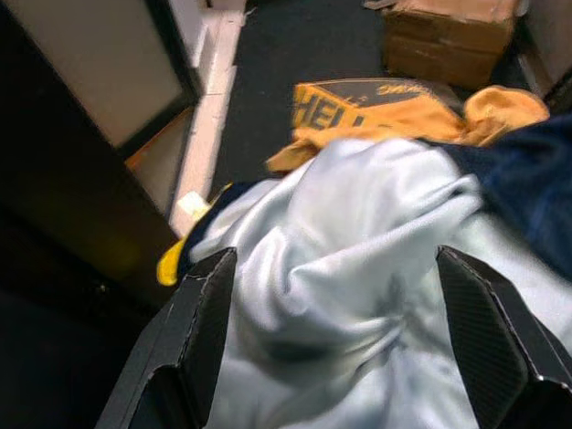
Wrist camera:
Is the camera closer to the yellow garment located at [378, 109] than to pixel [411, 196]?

no

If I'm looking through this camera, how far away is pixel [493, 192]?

158 millimetres

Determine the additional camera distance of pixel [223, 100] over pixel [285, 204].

897 millimetres

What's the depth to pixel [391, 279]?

154 millimetres

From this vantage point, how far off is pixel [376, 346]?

154 millimetres

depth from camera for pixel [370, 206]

160 millimetres

